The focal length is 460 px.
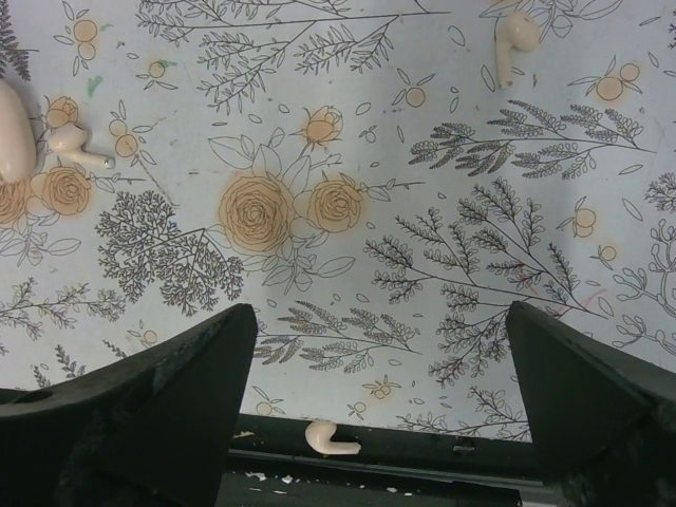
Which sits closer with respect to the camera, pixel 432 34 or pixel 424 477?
pixel 432 34

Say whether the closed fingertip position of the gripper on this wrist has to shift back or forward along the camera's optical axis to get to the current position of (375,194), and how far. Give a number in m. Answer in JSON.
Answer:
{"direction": "forward", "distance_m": 0.076}

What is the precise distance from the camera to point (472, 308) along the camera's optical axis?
0.723 ft

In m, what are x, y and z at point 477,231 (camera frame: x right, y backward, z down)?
(0.068, -0.216, -0.011)

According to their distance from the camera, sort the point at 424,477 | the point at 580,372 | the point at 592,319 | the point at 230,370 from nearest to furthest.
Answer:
the point at 580,372
the point at 230,370
the point at 592,319
the point at 424,477

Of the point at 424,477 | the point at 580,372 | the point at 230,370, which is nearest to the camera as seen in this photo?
the point at 580,372

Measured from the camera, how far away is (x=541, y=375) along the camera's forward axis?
114 mm

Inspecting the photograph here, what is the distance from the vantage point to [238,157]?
0.778ft

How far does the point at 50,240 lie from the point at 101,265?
0.033 m

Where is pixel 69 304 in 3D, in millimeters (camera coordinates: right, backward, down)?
(-147, -265, 28)

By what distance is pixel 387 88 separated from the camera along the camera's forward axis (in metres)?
0.218

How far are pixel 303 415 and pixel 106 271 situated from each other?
0.432 ft

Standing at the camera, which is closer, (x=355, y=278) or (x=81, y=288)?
(x=355, y=278)

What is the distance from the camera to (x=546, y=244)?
0.690 ft

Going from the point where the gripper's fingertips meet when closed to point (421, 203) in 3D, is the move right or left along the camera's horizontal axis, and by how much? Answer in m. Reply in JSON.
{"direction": "right", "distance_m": 0.027}

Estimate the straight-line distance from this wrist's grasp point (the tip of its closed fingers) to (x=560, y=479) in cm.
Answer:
6.9

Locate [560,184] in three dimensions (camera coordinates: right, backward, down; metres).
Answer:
(0.105, -0.206, -0.033)

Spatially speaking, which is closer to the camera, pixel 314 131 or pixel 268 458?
pixel 314 131

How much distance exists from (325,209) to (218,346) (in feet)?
0.400

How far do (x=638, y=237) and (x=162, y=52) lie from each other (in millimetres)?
251

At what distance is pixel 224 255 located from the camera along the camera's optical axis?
0.244 m

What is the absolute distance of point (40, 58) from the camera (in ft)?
0.831

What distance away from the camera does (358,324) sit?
0.233 metres

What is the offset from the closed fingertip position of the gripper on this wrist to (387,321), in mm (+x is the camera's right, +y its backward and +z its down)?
(11, -81, 14)

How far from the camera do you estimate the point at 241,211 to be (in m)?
0.240

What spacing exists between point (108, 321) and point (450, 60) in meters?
0.225

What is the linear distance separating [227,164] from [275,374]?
112 millimetres
